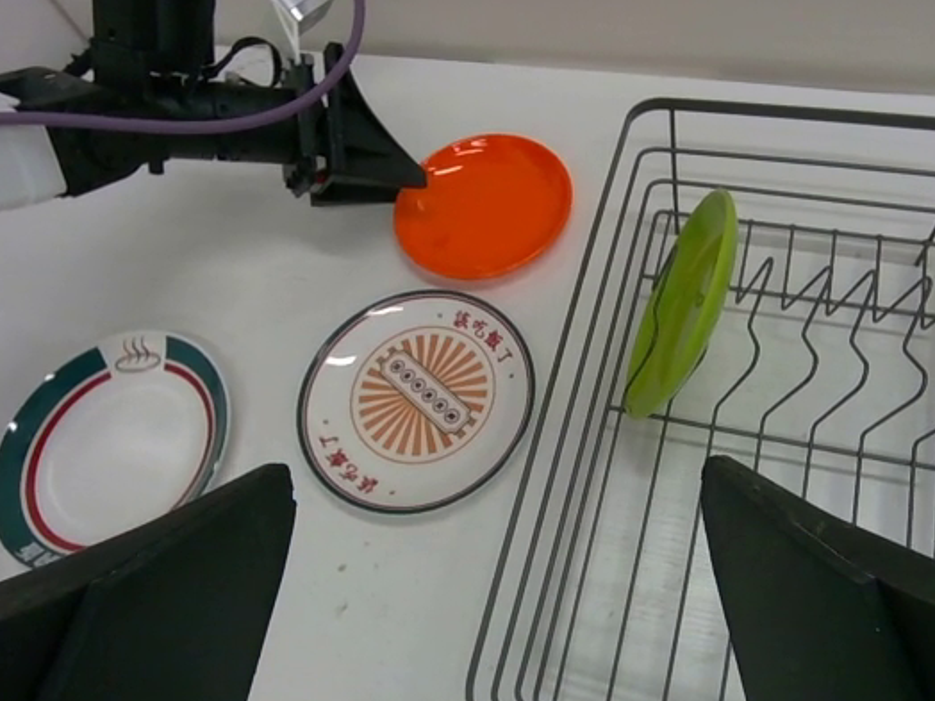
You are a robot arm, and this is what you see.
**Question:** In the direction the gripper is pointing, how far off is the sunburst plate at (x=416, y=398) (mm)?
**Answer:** 247 millimeters.

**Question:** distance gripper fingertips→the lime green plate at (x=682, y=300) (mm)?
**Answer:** 304 millimeters.

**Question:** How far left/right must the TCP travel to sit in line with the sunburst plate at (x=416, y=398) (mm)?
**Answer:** Left by 71 millimeters.

